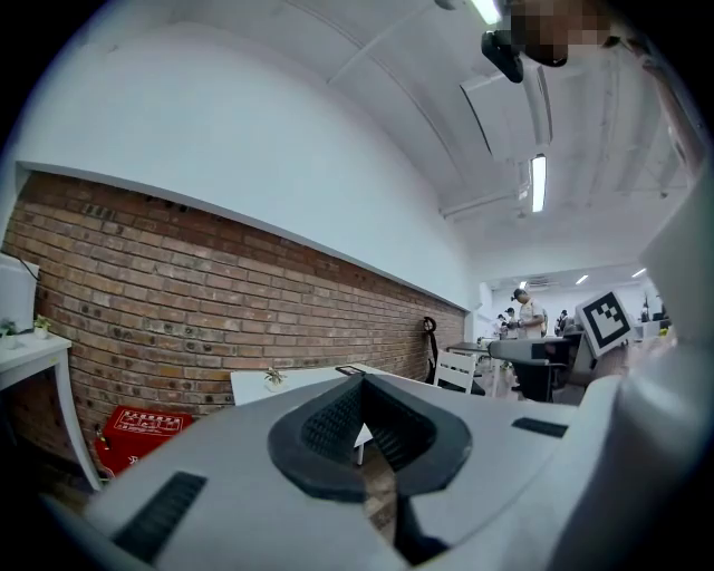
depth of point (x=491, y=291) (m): 5.578
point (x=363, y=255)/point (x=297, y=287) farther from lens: point (x=363, y=255)
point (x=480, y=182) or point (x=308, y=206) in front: point (x=308, y=206)
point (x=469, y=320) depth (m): 3.169
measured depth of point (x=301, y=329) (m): 0.877
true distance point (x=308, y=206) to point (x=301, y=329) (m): 0.658
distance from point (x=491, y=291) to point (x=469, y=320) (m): 3.757
